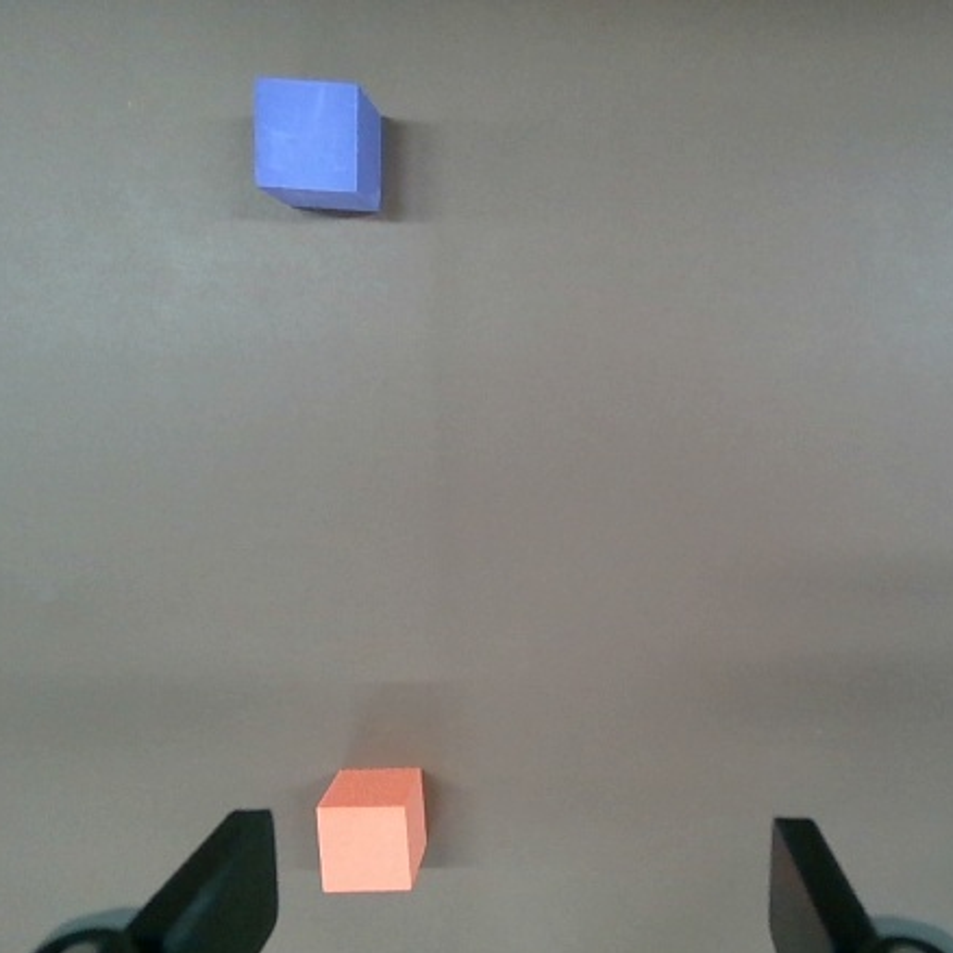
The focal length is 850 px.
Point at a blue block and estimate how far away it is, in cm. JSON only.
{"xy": [316, 129], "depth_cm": 48.3}
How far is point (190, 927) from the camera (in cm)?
11.6
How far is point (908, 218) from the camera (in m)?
0.56
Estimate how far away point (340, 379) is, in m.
0.57
